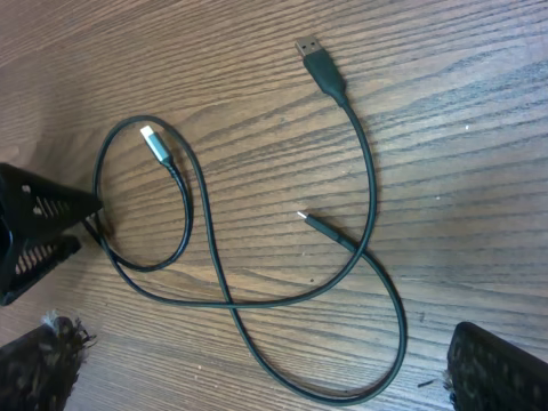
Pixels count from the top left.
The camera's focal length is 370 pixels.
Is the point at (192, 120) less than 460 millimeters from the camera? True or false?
true
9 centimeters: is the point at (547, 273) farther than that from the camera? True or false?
true
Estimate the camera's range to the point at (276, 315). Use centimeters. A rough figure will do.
It's about 26 centimeters away.
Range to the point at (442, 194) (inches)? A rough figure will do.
Roughly 8 inches from the viewpoint.
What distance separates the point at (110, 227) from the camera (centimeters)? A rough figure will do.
Looks like 34 centimeters.
